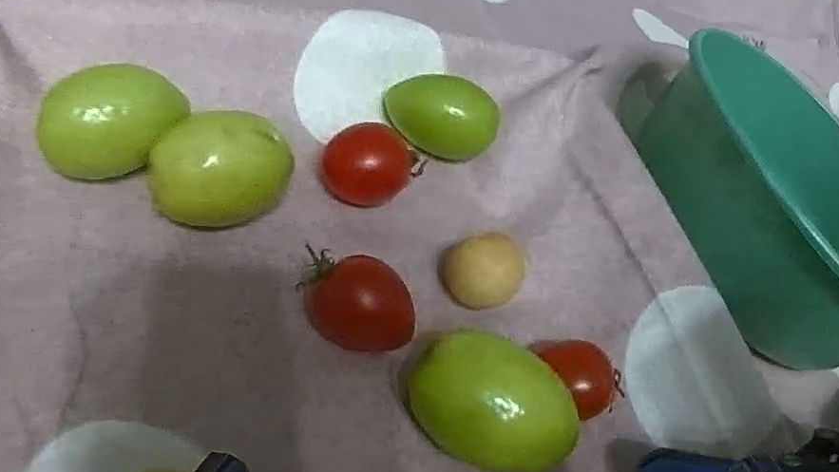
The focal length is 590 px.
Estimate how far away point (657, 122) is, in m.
0.27
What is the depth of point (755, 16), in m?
0.57
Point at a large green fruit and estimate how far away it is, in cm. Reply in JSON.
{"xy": [496, 403], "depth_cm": 15.0}
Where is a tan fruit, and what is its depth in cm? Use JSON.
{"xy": [482, 270], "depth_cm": 18.9}
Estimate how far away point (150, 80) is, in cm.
15.0
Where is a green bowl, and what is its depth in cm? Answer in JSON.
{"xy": [781, 213], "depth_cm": 21.0}
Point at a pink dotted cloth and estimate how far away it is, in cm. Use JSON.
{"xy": [21, 308], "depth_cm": 12.2}
